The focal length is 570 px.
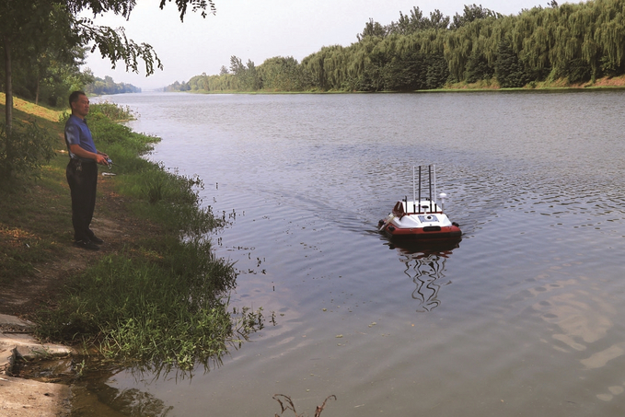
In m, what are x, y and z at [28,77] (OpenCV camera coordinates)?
(-21.30, -9.82, 42.47)

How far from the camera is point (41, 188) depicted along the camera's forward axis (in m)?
14.5

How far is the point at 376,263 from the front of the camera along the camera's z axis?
12625mm

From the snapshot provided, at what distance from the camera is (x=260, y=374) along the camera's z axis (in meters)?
7.42

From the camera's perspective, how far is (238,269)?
12.1m

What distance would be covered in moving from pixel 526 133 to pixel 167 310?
32.0 m

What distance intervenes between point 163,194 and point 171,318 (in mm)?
9658

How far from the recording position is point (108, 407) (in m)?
6.29

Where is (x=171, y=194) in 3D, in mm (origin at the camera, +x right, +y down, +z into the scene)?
(-4450, -436, 17859)

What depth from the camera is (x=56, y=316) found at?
7.69 m

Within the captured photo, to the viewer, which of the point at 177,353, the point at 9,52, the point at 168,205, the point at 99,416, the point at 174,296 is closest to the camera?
the point at 99,416

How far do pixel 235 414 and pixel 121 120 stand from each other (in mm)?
55911

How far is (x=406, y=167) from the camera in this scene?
85.0 feet

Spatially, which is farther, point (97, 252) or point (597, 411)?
point (97, 252)

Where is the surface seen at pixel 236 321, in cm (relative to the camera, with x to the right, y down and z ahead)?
(-123, 183, 913)

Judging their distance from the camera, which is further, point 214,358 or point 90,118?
point 90,118

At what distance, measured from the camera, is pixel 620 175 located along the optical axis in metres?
21.6

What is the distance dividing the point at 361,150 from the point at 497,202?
1494cm

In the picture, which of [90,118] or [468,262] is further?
[90,118]

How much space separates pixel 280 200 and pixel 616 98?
4732 cm

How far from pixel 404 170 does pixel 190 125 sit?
34.5 meters

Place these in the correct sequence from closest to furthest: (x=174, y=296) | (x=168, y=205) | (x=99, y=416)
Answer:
(x=99, y=416), (x=174, y=296), (x=168, y=205)

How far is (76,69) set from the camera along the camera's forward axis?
60.2m
